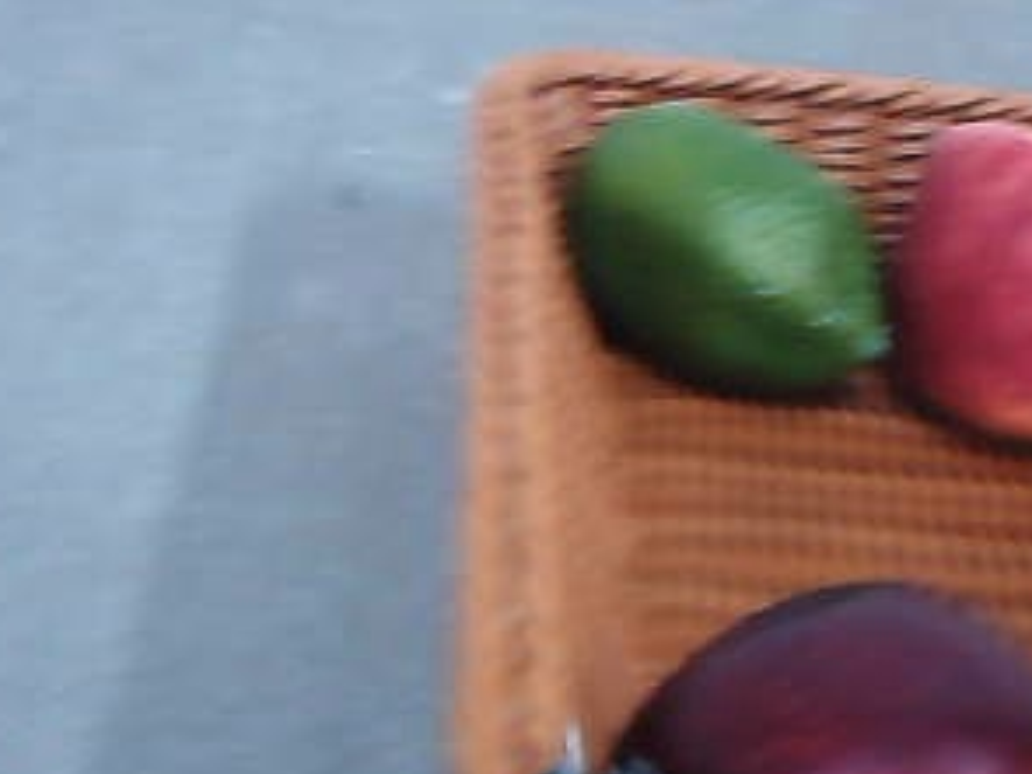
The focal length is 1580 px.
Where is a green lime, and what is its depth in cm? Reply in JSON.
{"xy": [725, 260], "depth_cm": 34.9}
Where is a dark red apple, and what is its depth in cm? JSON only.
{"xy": [883, 758], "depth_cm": 20.3}
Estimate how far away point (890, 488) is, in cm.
35.6
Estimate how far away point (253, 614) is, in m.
0.312
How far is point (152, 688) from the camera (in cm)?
29.3
